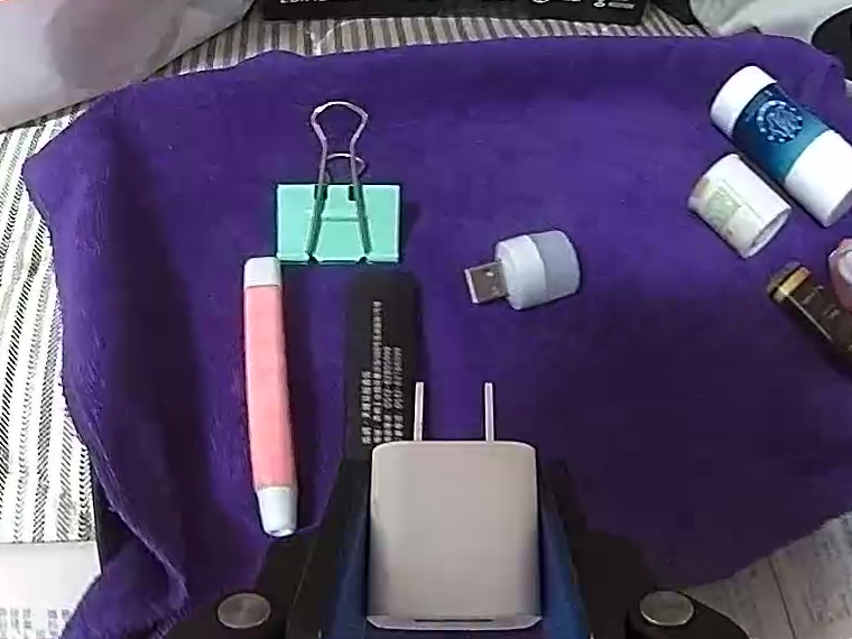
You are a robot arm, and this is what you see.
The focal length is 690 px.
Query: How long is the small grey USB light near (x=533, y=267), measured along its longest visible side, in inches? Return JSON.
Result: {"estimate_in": 1.4}
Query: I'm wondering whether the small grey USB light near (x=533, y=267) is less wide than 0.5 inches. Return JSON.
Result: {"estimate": false}
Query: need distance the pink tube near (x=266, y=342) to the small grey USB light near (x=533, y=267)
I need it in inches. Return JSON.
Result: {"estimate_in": 3.4}
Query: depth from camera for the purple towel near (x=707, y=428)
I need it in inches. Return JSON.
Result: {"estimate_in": 8.4}
